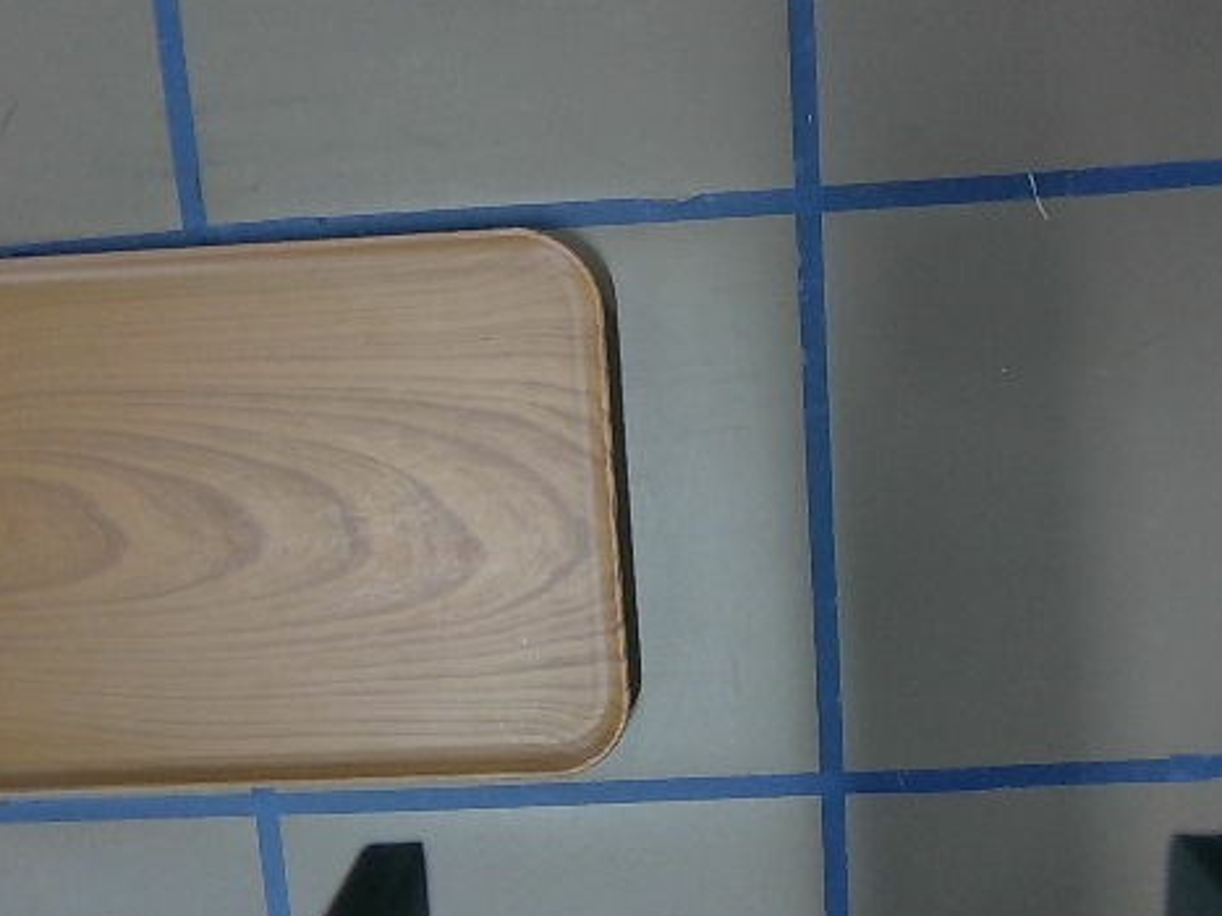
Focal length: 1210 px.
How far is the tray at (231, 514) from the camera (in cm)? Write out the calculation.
Real size ≈ 22.5 cm
Edges: (224, 250), (253, 780)
Size in pixels = sqrt((253 - 224)^2 + (780 - 250)^2) = 531 px
Distance from the camera = focal length * real size / size in pixels = 1210 * 22.5 / 531 = 51.3 cm
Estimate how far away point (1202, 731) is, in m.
0.498
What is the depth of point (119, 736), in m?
0.520
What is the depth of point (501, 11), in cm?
46.6
